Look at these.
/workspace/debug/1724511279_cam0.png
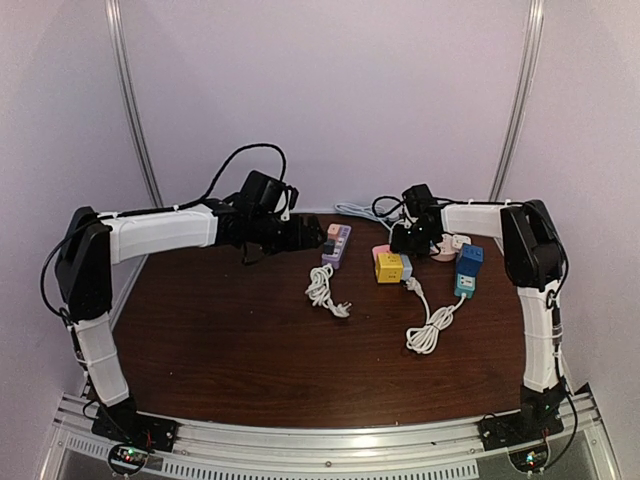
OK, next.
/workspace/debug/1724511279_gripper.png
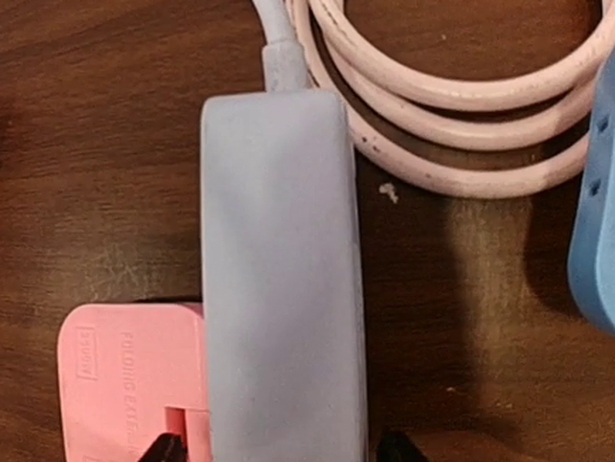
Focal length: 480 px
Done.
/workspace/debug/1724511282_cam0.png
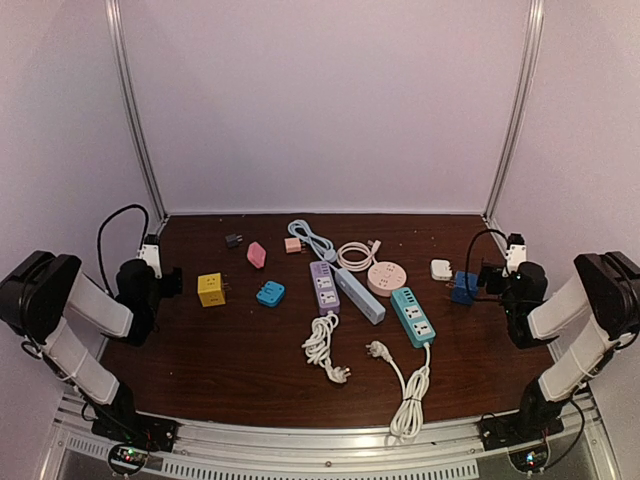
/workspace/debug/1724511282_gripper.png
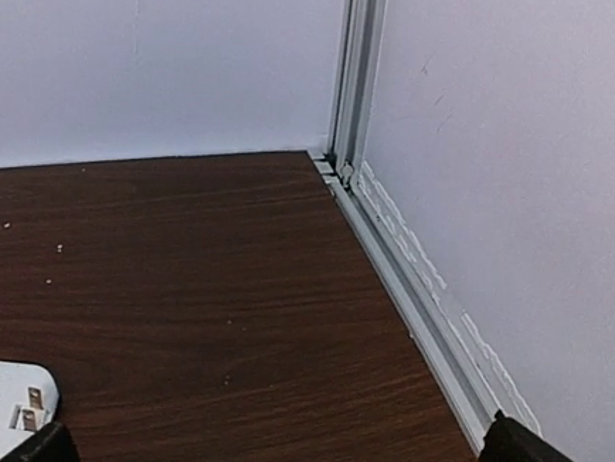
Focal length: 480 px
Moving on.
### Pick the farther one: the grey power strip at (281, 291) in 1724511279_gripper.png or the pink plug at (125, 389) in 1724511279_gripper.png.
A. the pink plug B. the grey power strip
A

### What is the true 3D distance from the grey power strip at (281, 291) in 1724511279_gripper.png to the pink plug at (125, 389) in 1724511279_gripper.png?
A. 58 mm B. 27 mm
A

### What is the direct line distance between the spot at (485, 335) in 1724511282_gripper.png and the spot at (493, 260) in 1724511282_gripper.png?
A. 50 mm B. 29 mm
A

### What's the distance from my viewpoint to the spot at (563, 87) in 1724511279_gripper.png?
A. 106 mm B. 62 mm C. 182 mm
A

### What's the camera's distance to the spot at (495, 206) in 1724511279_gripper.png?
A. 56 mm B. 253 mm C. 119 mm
C

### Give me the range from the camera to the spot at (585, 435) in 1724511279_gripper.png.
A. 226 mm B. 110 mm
B

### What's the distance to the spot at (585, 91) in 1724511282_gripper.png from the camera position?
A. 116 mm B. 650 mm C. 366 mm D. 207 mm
D

